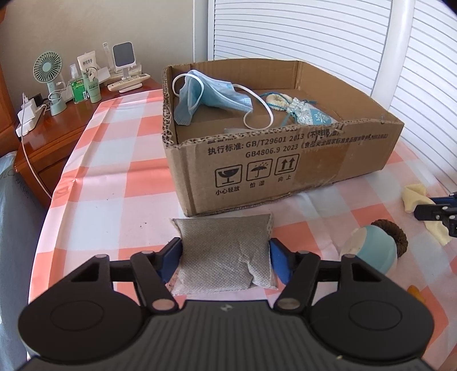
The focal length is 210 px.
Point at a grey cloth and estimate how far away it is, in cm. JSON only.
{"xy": [226, 252], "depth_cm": 13.5}
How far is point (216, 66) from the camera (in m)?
0.313
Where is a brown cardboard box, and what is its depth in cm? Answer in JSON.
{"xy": [219, 171], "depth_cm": 15.1}
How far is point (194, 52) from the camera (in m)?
0.829
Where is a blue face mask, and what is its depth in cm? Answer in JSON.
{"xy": [200, 89], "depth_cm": 24.8}
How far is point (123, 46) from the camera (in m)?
0.481
